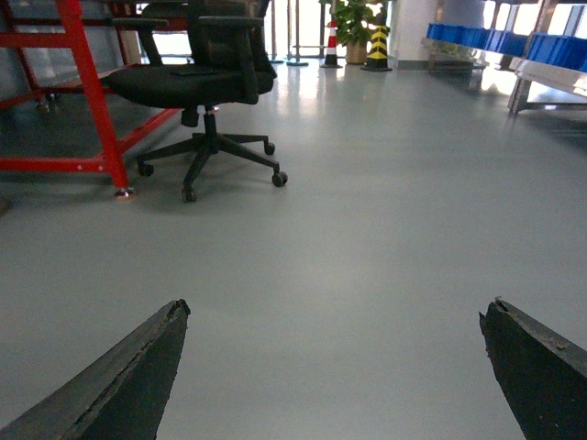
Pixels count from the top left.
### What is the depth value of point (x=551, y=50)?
2.03 metres

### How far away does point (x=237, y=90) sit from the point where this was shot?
1.30 metres

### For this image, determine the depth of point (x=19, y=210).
1.36 metres

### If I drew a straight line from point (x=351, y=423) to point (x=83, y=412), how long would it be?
0.71 metres

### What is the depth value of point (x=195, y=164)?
1.45 metres

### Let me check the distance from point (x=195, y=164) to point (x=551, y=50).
2.04 metres

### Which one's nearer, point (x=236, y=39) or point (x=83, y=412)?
point (x=83, y=412)

